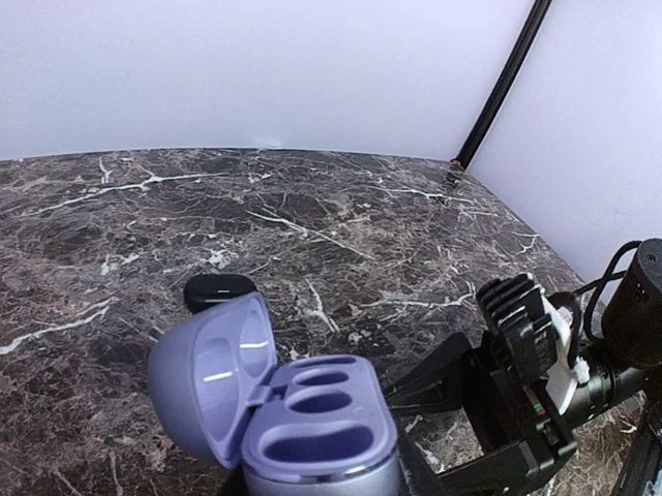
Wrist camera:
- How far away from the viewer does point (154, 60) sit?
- 41.3 cm
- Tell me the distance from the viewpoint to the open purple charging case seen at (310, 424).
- 5.5 cm
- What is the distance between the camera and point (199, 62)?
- 44.9 cm
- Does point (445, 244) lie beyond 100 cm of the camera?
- nope
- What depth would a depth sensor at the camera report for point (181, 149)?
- 49.9 cm
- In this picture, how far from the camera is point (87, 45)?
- 34.5 cm
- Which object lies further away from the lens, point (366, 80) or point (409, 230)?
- point (366, 80)
